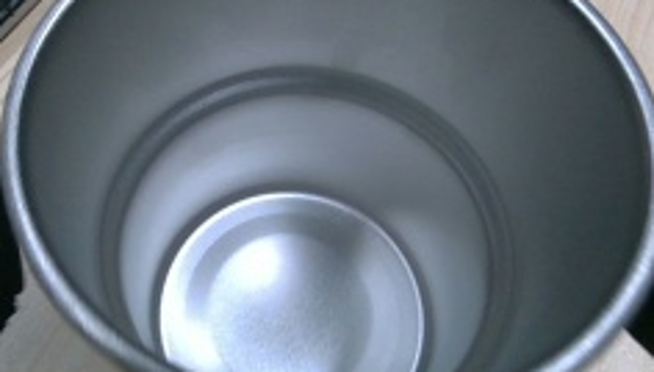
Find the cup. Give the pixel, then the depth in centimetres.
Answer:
(331, 179), 13.1 cm
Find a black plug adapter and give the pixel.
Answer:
I don't see the black plug adapter anywhere in the frame.
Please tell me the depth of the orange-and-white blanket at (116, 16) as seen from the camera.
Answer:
The camera can't see the orange-and-white blanket from here.
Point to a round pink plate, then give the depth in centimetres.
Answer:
I'd need a view that shows the round pink plate, and this one doesn't.
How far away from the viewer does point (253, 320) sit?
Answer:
around 12.6 cm
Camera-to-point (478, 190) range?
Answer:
around 11.1 cm
